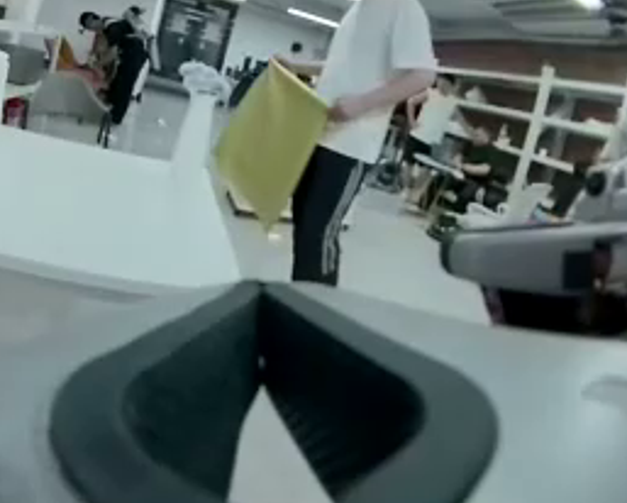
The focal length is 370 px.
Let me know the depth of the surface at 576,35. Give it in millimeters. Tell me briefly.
The surface at 576,35 appears at a camera distance of 3493 millimeters.
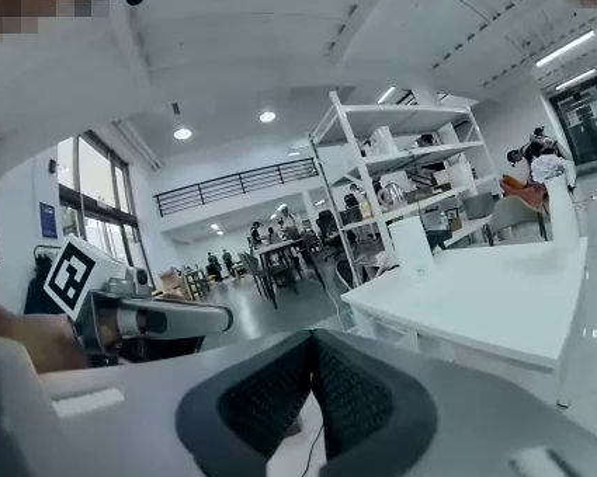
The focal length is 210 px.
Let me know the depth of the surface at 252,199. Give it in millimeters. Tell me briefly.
The surface at 252,199 appears at a camera distance of 6048 millimeters.
